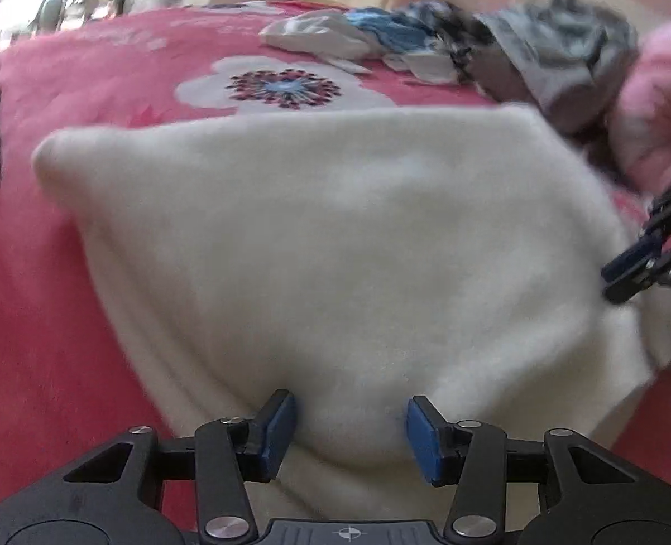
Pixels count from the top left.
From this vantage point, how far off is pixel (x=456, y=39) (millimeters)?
approximately 582 mm
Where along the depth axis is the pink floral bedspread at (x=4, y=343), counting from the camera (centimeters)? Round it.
approximately 16 cm
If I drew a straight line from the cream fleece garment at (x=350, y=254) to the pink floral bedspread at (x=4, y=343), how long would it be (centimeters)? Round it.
approximately 18 cm
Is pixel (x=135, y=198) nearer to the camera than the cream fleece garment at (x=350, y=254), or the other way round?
pixel (x=135, y=198)
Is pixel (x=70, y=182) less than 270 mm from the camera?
yes
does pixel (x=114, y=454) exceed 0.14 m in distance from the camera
no
